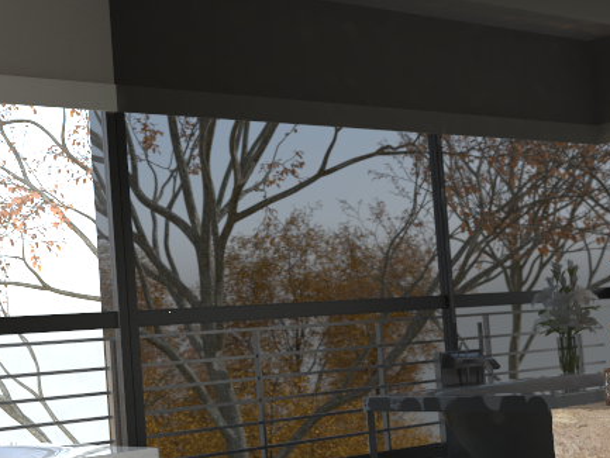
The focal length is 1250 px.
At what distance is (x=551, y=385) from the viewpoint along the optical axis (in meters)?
4.69

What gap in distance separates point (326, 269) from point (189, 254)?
3.37ft

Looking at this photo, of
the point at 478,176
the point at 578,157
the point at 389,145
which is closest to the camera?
the point at 578,157

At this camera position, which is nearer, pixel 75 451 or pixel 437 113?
pixel 75 451

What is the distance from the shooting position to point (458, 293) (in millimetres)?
5030

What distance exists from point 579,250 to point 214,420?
2.34m

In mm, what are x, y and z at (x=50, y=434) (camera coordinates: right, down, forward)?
(-1716, 1384, 8290)

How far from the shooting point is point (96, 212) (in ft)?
36.3

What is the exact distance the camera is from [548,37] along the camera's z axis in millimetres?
4711

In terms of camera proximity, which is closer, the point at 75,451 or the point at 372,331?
the point at 75,451

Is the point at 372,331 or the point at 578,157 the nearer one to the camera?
the point at 578,157

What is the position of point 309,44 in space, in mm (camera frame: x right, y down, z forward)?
(17, -835, 5697)

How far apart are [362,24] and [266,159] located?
0.85 meters

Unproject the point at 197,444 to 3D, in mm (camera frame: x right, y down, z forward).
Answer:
(-547, 1100, 6323)

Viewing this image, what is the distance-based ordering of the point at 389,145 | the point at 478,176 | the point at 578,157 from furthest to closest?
the point at 389,145 > the point at 478,176 > the point at 578,157

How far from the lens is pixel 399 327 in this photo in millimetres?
5274

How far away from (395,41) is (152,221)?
6.32ft

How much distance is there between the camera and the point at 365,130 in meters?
5.43

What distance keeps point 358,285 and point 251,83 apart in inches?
47.0

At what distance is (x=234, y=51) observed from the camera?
6098 mm

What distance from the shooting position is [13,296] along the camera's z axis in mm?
8230

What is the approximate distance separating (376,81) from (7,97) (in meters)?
2.12

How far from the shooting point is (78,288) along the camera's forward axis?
8789 millimetres
